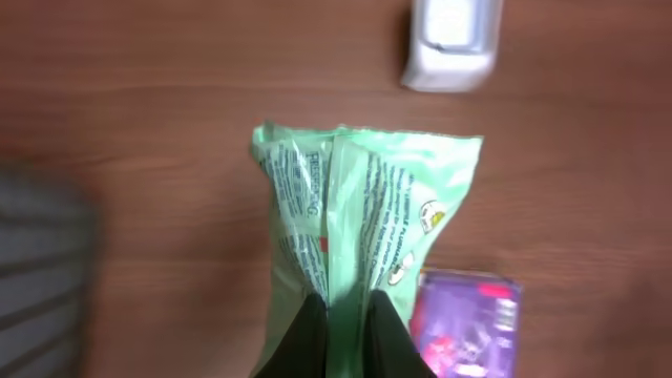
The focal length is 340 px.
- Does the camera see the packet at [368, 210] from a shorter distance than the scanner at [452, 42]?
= yes
